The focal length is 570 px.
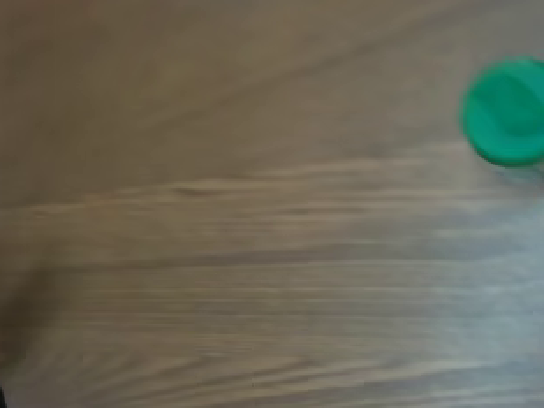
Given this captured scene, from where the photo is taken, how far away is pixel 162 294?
1.802ft

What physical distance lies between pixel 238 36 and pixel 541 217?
1.052ft

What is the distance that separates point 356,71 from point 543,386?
28.1 cm

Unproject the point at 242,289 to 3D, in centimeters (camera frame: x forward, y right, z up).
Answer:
(50.6, -2.5, -7.5)

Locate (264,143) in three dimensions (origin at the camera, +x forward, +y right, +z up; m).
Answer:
(0.516, -0.005, 0.055)

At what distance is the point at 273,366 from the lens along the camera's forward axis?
48.0cm

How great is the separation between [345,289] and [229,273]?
0.368ft

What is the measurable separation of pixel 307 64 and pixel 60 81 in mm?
318

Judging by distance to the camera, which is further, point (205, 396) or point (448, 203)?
point (205, 396)

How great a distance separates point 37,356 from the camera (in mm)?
621

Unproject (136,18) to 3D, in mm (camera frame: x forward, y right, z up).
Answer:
(621, -145, 201)

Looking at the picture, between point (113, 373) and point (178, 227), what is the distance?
0.517 feet

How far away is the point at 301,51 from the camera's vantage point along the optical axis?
511 millimetres

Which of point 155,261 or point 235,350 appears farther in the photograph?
point 155,261

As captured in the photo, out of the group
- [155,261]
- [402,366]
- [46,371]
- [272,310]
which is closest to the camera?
[402,366]

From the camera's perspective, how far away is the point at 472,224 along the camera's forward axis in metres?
0.416

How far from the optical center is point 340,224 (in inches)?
18.44

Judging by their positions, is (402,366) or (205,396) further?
(205,396)

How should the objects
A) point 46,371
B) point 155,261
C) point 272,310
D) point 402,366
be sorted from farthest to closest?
point 46,371, point 155,261, point 272,310, point 402,366

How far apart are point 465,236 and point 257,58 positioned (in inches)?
9.95

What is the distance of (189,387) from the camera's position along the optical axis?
51.9 cm

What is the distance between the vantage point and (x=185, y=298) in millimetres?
535

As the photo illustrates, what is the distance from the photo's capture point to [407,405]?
1.379 ft
